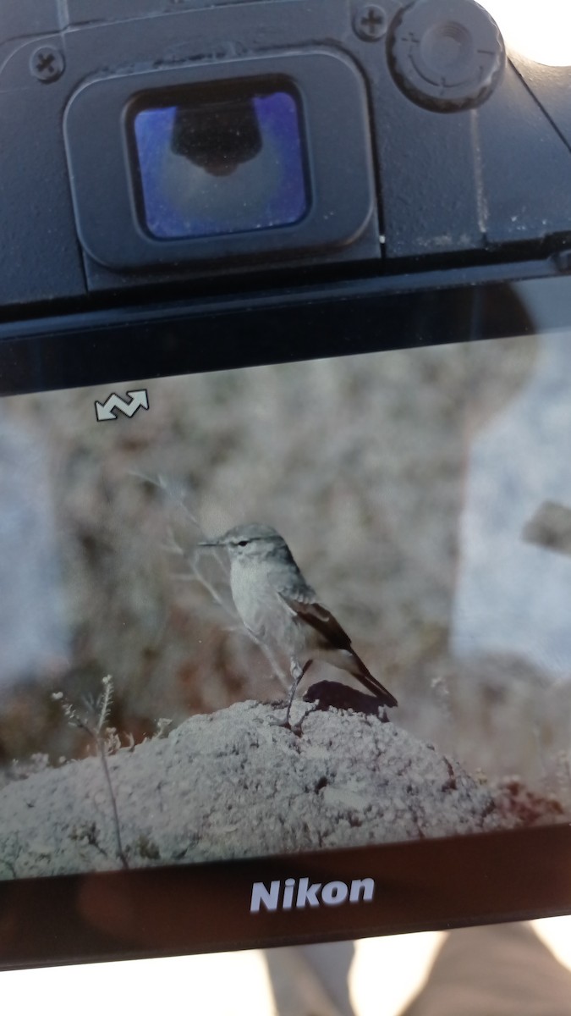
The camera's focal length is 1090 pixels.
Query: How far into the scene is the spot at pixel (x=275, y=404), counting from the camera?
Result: Approx. 10.2 cm
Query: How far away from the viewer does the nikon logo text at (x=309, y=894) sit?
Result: Approx. 10.7 cm
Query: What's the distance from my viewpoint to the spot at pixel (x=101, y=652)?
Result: Approx. 10.3 cm
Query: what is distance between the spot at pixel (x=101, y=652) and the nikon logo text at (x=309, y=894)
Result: Approx. 3.2 cm
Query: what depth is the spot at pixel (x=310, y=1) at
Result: Approx. 10.0 cm
